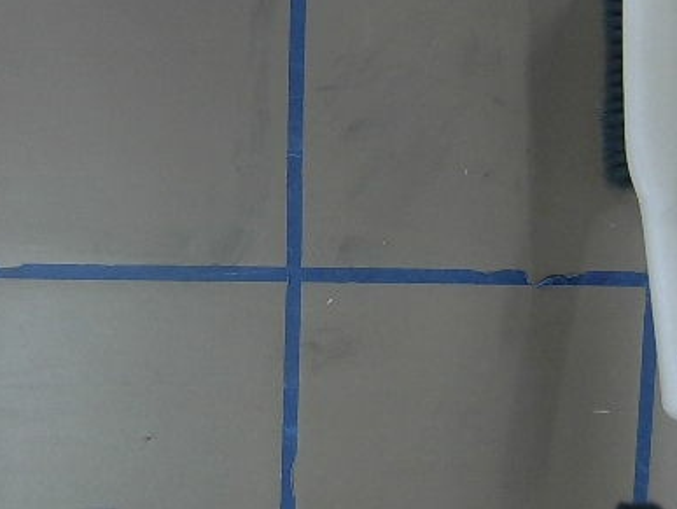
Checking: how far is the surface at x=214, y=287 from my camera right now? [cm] 52.6
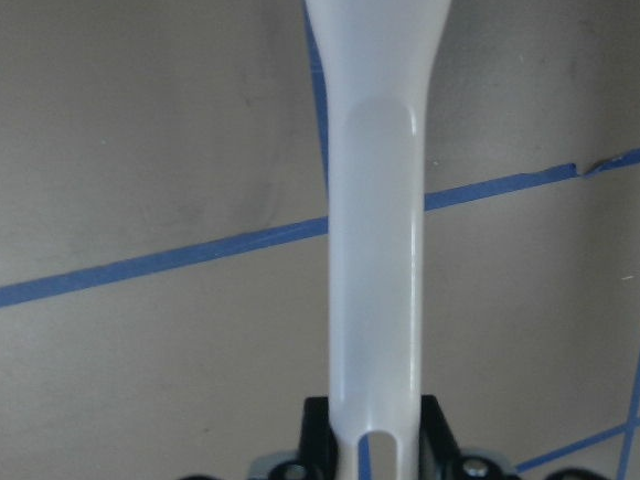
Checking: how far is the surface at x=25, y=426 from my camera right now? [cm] 26.5
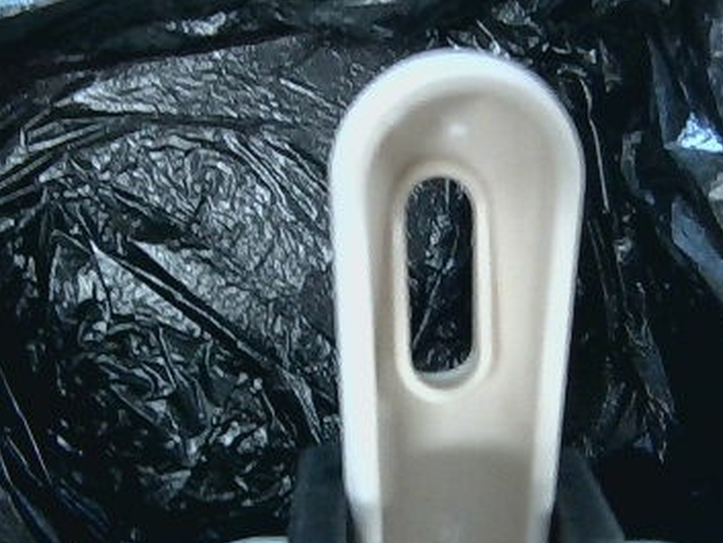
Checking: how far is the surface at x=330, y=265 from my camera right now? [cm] 38.5
